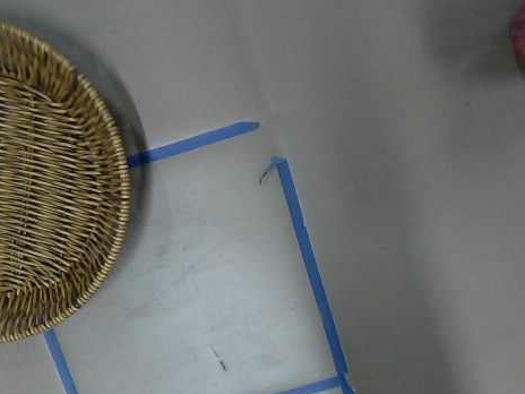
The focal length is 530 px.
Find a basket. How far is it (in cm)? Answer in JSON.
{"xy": [32, 174], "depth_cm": 41.7}
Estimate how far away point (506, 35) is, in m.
0.416
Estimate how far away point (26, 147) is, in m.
0.415
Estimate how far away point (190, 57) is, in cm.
40.9
